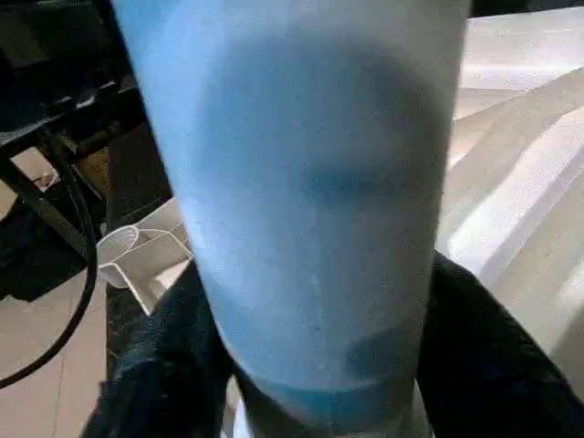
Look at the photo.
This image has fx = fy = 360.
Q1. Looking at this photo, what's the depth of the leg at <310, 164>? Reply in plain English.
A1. The leg at <310, 164> sits 2 inches from the camera.

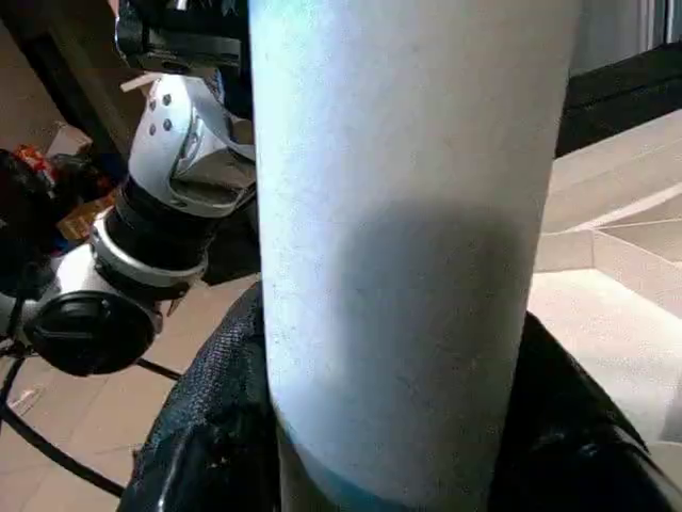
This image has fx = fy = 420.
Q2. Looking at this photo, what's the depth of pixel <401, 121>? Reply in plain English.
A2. Pixel <401, 121> sits 2 inches from the camera.

